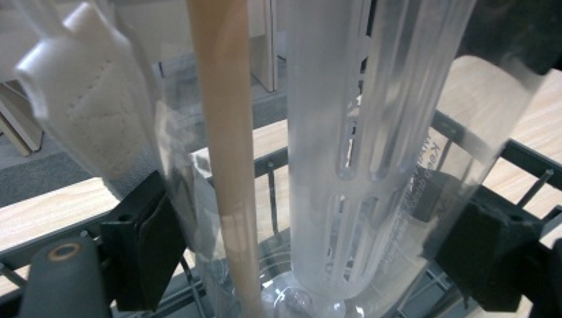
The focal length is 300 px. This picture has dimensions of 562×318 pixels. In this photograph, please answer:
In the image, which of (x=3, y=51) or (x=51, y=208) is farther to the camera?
(x=3, y=51)

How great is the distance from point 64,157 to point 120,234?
147.9cm

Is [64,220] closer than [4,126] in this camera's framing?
Yes

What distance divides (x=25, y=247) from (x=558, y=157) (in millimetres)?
410

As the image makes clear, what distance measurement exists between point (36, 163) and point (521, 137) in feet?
5.156

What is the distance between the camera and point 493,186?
0.262 m

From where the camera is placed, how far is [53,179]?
1150mm

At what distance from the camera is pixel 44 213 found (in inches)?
9.86

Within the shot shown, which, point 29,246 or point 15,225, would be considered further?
point 15,225

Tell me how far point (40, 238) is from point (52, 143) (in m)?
1.539

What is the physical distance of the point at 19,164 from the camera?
121.8cm

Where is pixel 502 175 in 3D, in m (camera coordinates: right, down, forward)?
(0.205, 0.015, 0.273)

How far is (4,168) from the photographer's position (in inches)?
47.24

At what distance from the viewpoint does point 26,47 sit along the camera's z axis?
3.624ft

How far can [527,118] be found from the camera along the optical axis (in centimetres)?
34.3

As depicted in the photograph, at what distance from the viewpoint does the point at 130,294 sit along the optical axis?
6.8 cm

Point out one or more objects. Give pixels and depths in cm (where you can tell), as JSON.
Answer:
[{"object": "bottle", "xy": [344, 163]}, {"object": "rack", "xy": [528, 163], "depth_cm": 13.4}]

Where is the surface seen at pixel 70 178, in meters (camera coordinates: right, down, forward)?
(-0.832, 0.075, 1.154)
